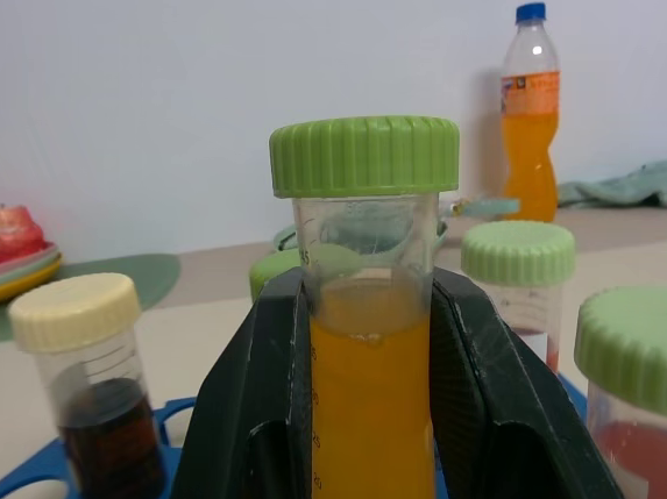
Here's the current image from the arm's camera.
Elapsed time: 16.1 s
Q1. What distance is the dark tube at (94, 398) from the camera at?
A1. Approximately 0.14 m

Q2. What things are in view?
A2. Capped plastic tubes, a black gripper, a bottle of orange drink, a blue rack, some cloth and a few stacked dishes are in view.

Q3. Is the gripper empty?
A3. No, it's holding a tube.

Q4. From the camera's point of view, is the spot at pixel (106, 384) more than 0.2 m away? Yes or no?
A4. No

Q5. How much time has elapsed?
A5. The elapsed time is 16.1 s.

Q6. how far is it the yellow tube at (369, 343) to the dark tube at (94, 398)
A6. Approximately 0.10 m

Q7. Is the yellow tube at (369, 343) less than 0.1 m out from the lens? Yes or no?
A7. Yes

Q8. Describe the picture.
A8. A black gripper holds a green-capped tube of orange liquid above a table, with other capped tubes around it and a drink bottle near the wall behind.

